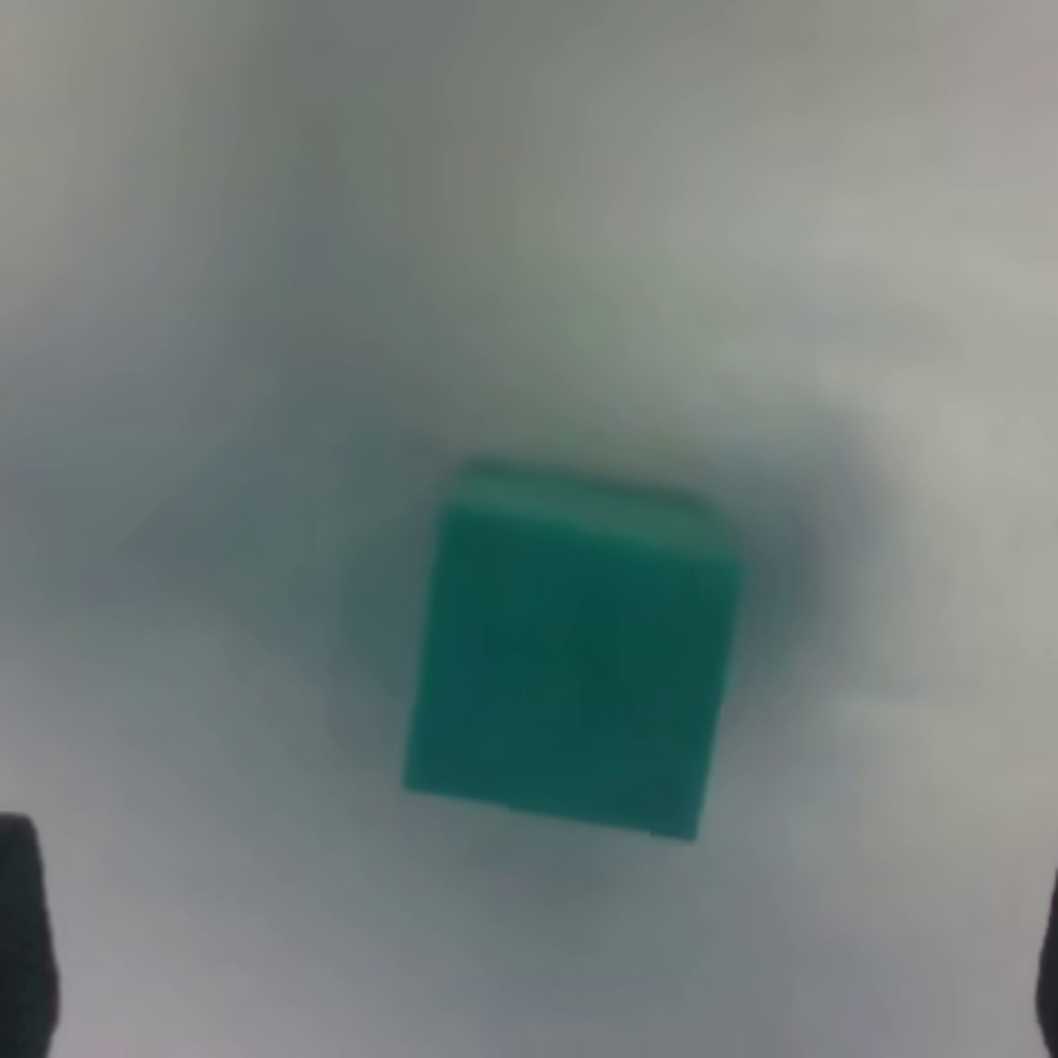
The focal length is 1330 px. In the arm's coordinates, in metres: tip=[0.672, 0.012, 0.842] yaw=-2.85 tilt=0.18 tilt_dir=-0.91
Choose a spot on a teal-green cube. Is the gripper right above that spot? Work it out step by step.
Teal-green cube: pixel (569, 653)
Going straight down, the gripper lands at: (573, 648)
Gap right in the picture ≈ 0.000 m
Gap up in the picture ≈ -0.001 m
Picture right, in the arm's axes = (cos(yaw), sin(yaw)) = (cos(-2.85), sin(-2.85)) = (-0.958, -0.287)
Picture up, in the arm's axes = (-sin(yaw), cos(yaw)) = (0.287, -0.958)
Move = gap right · picture right + gap up · picture up = 0.000 · (-0.958, -0.287) + (-0.001) · (0.287, -0.958) = (0.000, 0.001) m
Goal = tip + move = (0.672, 0.012) + (0.000, 0.001) = (0.672, 0.013) m
Distance to move = √(0.000² + 0.001²) = 0.001 m
Lined up (within 0.02 m)? 0.001 < 0.02, so yes
